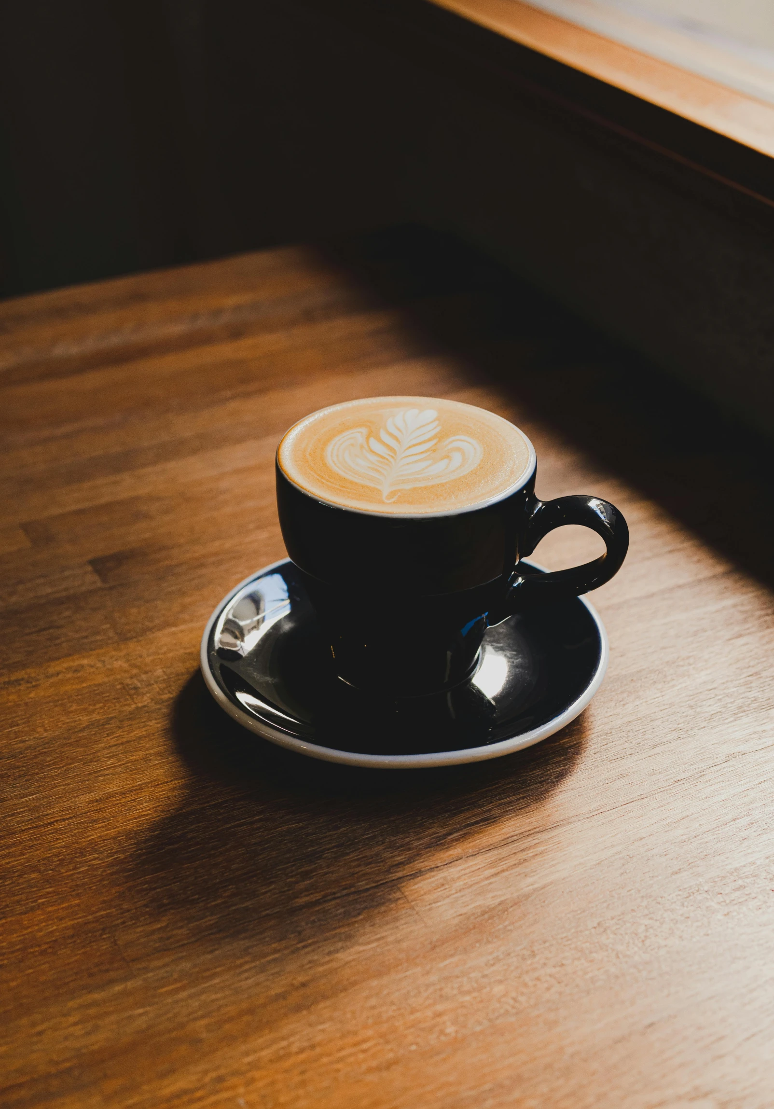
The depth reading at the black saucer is 551 mm.
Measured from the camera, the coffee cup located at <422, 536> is 515 mm away.
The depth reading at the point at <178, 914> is 503 mm.
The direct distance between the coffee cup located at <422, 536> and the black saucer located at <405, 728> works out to 78 mm.
